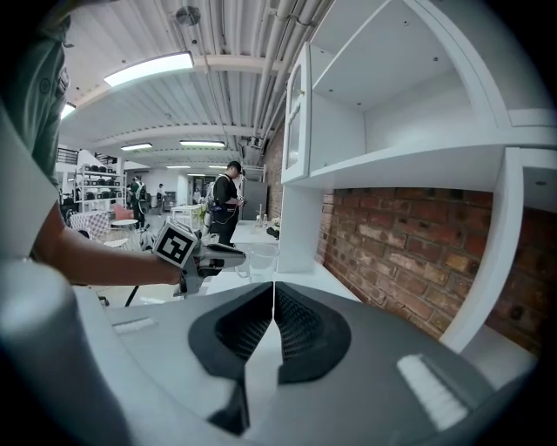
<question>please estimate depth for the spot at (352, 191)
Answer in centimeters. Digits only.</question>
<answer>60.0</answer>
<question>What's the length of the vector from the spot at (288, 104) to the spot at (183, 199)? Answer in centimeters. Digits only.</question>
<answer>462.1</answer>
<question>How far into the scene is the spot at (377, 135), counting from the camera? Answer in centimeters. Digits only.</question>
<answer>36.5</answer>
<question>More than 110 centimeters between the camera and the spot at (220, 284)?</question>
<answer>no</answer>
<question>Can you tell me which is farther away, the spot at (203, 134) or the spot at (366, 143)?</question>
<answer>spot at (203, 134)</answer>
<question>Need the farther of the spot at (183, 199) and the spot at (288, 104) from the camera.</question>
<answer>spot at (183, 199)</answer>
